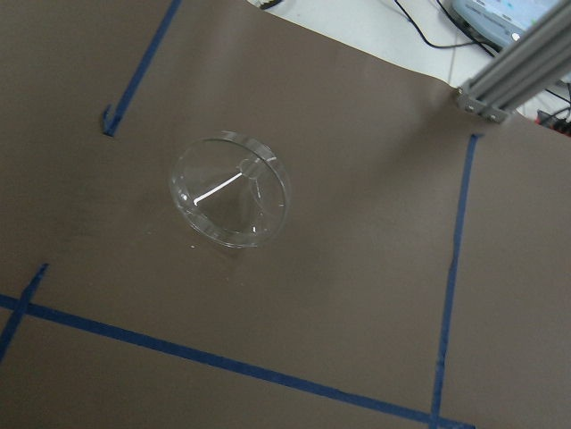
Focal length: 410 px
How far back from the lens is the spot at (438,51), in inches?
27.0 in
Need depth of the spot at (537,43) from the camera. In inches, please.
16.3 in
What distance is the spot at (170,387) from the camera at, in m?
0.361 m
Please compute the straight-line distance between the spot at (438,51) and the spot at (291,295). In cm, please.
51.3 cm
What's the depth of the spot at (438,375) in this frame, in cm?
41.9 cm
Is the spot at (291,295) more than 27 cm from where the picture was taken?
yes
